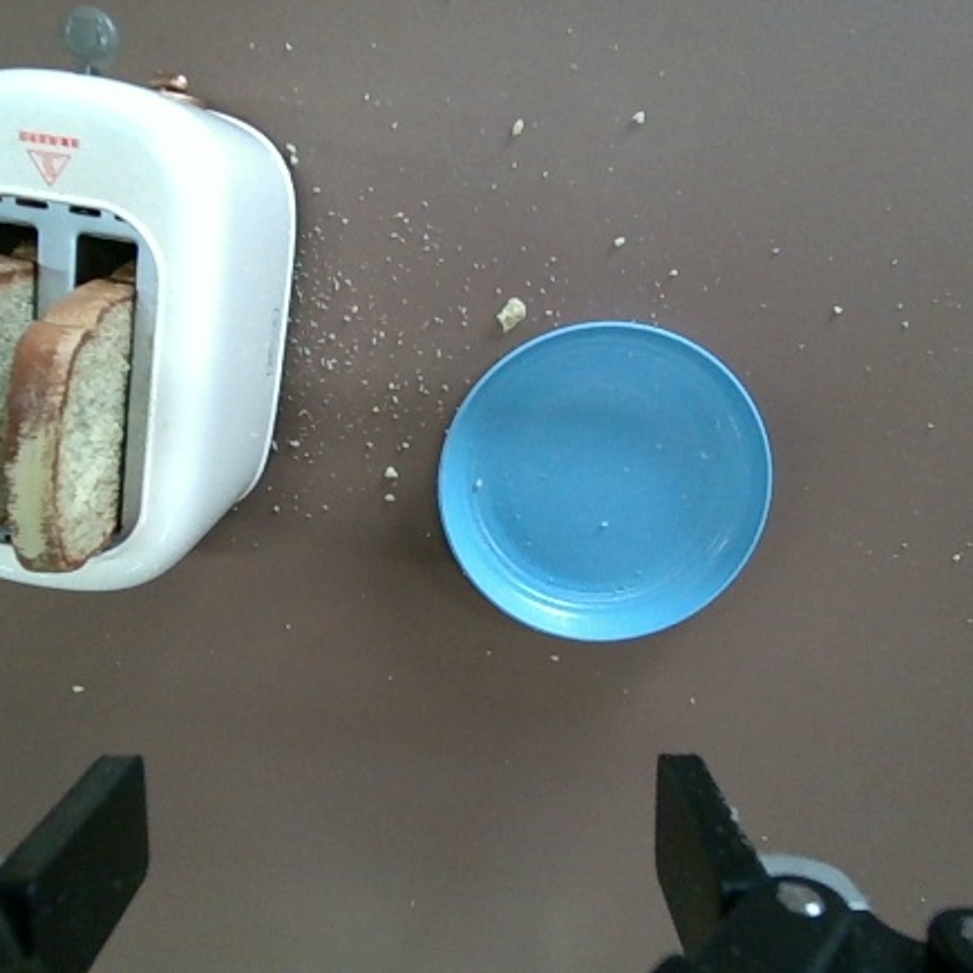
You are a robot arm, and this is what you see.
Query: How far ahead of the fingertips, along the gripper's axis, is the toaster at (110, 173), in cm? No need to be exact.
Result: 19 centimeters from the fingertips.
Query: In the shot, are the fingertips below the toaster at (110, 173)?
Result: Yes.
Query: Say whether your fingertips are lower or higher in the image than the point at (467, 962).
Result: In the image, the fingertips appear higher than the point at (467, 962).
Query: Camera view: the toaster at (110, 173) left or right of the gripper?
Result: left
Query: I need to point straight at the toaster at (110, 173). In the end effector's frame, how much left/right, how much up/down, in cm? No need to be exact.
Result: Move 13 centimeters left and 15 centimeters up.
